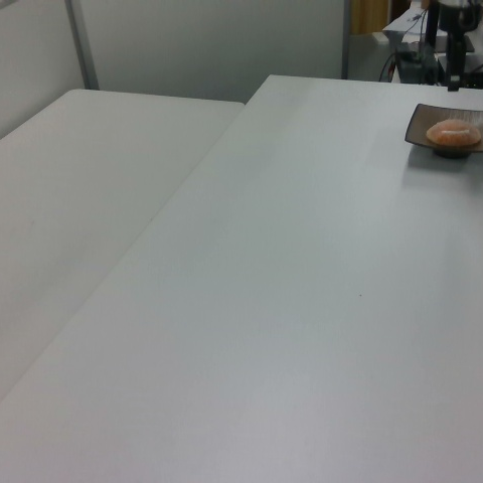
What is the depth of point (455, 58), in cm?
120.2
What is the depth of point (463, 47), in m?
1.19
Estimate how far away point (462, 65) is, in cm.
120.5
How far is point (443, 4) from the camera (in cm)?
122.3
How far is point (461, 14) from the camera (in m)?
1.19
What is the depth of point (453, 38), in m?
1.22
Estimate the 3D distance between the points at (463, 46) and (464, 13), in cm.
6.3
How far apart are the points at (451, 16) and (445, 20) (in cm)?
1.6
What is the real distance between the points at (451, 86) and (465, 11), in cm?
14.3
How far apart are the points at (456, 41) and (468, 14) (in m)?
0.05
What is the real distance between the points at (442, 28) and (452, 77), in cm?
9.9
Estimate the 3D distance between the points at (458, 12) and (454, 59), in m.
0.09
